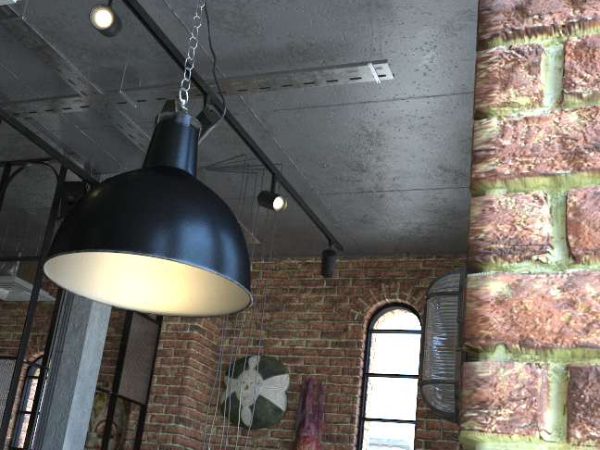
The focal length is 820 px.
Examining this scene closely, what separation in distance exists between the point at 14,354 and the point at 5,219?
128 cm

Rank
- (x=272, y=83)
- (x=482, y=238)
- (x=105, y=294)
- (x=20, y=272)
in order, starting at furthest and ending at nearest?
1. (x=20, y=272)
2. (x=272, y=83)
3. (x=105, y=294)
4. (x=482, y=238)

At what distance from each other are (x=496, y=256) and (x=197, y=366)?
5322mm

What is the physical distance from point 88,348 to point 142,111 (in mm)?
1430

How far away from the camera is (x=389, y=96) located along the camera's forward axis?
387cm

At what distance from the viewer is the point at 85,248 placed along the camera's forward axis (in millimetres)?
1826

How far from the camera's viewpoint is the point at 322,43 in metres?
3.52

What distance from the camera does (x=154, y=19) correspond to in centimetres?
350

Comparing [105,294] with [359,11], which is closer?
[105,294]

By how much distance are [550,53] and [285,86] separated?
9.93ft

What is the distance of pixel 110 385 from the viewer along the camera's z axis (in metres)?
6.18

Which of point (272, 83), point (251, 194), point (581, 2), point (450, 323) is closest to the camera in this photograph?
point (581, 2)

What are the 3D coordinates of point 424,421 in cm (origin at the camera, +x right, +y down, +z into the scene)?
(82, 129, 533)

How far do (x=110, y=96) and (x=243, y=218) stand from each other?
160 cm

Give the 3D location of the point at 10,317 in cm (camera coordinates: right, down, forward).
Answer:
(-246, 78, 687)

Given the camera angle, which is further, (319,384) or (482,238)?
(319,384)

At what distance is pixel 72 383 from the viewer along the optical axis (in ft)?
15.0

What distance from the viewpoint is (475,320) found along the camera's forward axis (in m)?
0.60

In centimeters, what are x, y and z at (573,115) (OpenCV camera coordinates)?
(21, -8, 63)

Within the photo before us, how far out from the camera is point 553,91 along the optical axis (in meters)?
0.66

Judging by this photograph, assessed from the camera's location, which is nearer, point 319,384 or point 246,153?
point 246,153

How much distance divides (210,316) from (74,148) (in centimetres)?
285

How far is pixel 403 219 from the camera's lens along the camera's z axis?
5244mm
